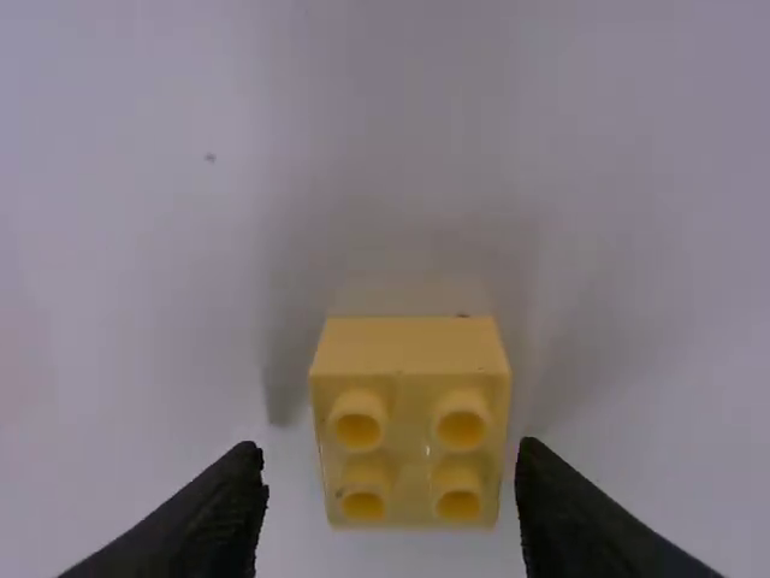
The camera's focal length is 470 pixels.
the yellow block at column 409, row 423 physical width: 0.03 m
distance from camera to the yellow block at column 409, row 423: 0.08 m
